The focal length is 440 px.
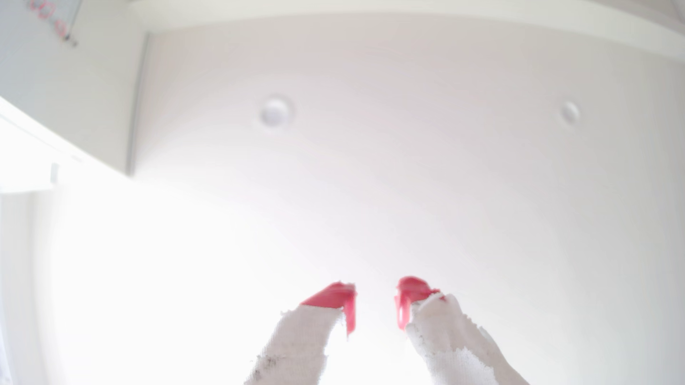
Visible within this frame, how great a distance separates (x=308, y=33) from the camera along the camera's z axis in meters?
0.732

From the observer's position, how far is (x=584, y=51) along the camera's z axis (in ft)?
2.455

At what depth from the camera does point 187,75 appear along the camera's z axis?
2.354 feet

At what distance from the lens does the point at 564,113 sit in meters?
0.732

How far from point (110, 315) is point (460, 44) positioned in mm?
819

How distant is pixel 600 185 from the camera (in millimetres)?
721

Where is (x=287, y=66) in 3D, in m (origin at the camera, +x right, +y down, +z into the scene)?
(-0.125, -0.235, 0.724)

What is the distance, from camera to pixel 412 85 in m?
0.727

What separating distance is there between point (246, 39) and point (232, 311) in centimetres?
47.9

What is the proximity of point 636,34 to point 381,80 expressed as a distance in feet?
1.958

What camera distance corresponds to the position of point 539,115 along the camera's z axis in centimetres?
72.9

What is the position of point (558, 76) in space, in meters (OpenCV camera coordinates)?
(0.384, -0.242, 0.740)

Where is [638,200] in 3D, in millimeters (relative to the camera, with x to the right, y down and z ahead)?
(563, -1, 721)

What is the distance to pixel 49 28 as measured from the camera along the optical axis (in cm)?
36.2

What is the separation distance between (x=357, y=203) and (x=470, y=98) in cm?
26.7

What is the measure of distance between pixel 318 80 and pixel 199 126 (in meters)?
0.221

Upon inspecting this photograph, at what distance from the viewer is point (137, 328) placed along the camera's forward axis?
0.668m

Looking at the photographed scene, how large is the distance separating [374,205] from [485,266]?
210mm
